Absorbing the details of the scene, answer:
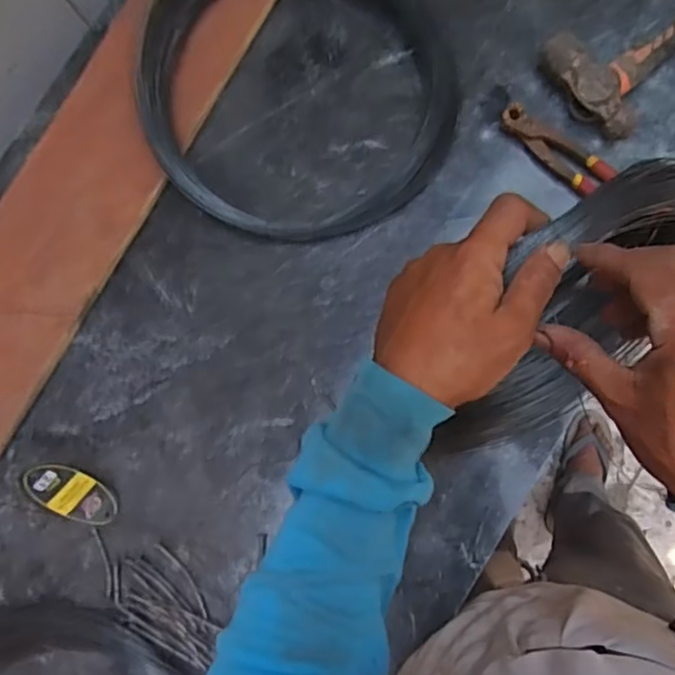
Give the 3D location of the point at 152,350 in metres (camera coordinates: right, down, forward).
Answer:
(-0.172, 0.017, 0.656)

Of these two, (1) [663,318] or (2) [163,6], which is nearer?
(1) [663,318]

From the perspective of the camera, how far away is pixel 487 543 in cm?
57.3

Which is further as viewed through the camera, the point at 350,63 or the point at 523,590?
the point at 350,63

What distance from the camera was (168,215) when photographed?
2.222ft

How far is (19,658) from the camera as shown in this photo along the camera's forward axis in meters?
0.619

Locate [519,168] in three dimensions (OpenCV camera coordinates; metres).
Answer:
(0.183, -0.165, 0.620)

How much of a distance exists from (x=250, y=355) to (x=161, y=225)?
0.158 metres

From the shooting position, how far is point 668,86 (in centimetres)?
61.1

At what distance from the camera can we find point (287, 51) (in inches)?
26.99

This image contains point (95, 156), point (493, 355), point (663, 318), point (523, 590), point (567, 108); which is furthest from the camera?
point (95, 156)

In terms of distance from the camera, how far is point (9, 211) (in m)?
0.686

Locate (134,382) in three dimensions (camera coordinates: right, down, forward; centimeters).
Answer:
(-18.8, 4.7, 65.3)

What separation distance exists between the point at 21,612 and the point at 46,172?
41.7 cm

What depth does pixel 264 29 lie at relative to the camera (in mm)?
691

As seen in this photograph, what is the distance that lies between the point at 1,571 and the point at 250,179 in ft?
1.444

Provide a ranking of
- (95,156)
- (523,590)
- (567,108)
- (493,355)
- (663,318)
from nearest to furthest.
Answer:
(663,318), (493,355), (523,590), (567,108), (95,156)

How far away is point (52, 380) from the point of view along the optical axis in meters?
0.662

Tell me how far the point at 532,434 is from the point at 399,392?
31.5cm

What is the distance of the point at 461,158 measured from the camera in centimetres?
63.4

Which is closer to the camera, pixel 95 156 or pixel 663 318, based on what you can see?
pixel 663 318

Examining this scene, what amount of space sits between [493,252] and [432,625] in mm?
402

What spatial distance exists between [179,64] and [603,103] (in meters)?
0.407
